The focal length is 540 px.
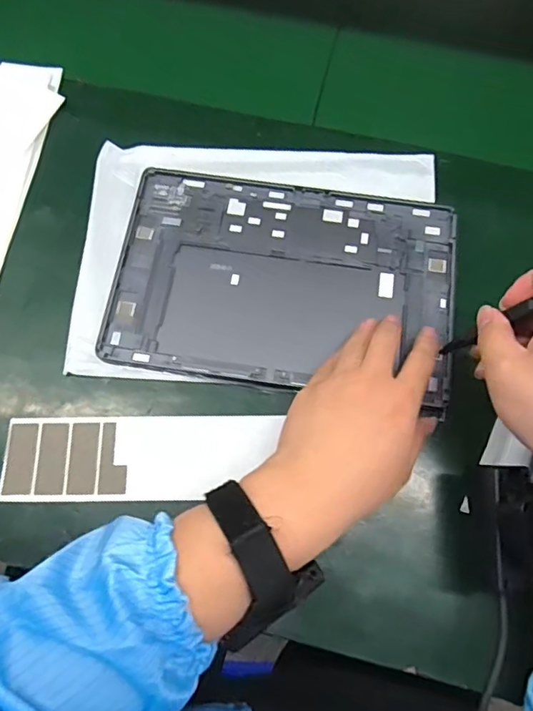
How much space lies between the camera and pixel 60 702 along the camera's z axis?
23.9cm

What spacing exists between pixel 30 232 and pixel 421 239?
0.313 metres

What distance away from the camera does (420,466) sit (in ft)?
1.217

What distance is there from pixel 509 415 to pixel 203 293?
229 mm

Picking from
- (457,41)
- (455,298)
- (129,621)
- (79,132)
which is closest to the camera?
(129,621)

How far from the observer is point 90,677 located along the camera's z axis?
0.246 metres

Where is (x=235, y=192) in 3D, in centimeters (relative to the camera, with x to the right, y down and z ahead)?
(-2.5, -13.3, 43.9)

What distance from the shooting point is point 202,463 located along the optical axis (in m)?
0.377

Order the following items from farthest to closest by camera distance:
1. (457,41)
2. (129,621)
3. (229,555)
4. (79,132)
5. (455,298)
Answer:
1. (457,41)
2. (79,132)
3. (455,298)
4. (229,555)
5. (129,621)

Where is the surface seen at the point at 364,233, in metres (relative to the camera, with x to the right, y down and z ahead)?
(0.077, -0.097, 0.427)

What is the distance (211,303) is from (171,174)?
0.392 ft

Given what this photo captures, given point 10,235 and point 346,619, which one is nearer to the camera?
point 346,619

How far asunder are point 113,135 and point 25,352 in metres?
0.198

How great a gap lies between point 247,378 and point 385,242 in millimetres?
156

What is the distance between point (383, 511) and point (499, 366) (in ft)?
0.413

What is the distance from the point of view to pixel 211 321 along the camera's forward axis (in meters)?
0.407

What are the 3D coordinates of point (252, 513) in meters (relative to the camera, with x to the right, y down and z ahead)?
(-0.007, 0.080, 0.272)

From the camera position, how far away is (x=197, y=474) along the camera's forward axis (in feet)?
1.230

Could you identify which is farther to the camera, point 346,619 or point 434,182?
point 434,182

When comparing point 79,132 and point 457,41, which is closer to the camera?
point 79,132

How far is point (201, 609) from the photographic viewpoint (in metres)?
0.262

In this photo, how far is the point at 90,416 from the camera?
0.386 m

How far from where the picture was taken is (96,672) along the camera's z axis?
24.7 cm
